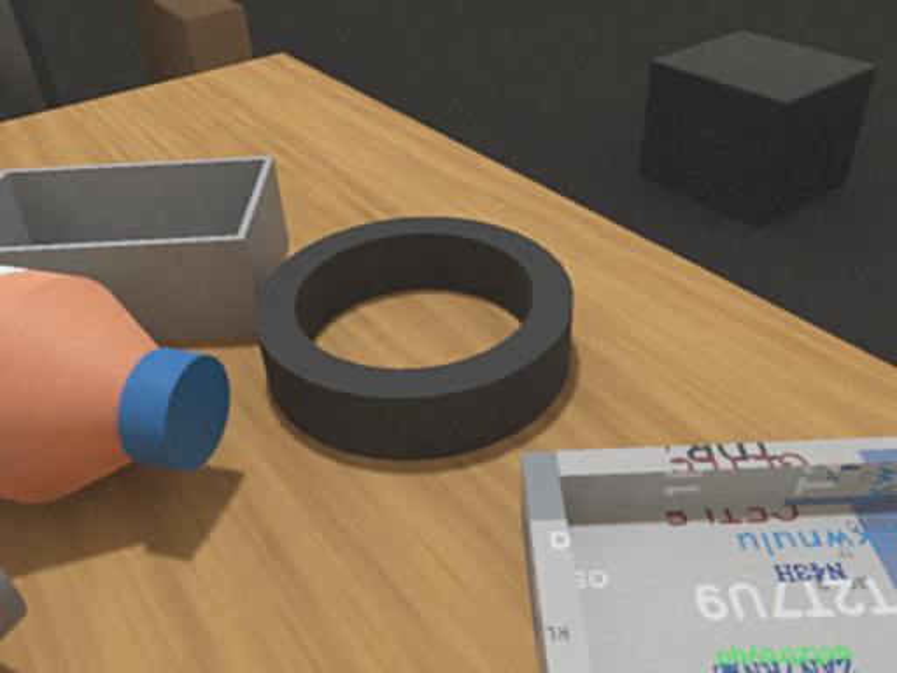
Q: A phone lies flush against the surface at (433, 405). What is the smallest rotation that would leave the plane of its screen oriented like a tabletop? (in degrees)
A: 89
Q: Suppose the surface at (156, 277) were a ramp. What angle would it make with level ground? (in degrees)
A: 90
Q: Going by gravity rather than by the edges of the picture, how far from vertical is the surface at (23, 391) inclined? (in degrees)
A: 34
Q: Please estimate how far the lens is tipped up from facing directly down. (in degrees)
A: 53
